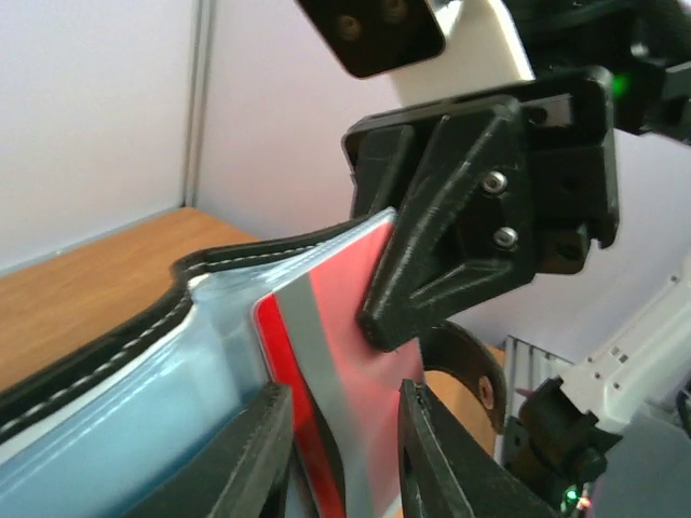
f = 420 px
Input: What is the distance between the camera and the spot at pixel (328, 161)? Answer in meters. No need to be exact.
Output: 0.78
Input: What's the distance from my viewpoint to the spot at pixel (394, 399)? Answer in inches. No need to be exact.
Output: 5
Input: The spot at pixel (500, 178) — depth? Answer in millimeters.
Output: 132
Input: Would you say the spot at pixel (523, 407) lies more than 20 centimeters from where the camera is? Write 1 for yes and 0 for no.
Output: 1
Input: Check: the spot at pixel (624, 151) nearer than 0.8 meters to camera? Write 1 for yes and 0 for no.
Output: 1
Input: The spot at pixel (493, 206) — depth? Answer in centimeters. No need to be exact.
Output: 14
